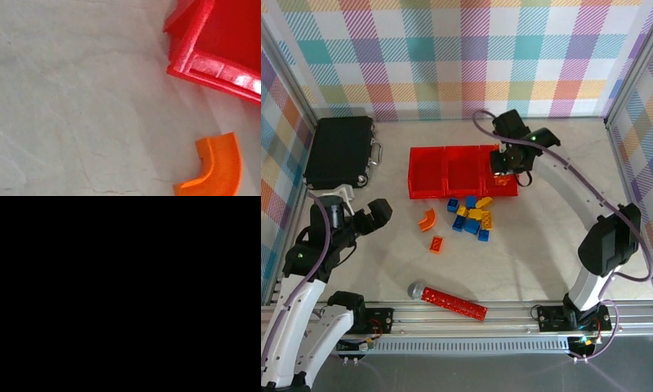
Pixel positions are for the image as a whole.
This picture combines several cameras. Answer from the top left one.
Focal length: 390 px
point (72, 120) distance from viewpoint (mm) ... 302
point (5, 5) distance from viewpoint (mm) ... 311
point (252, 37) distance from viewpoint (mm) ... 400
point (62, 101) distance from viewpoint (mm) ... 304
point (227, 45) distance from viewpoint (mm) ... 383
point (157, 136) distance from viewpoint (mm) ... 324
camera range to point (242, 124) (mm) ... 363
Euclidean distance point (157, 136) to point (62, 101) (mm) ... 81
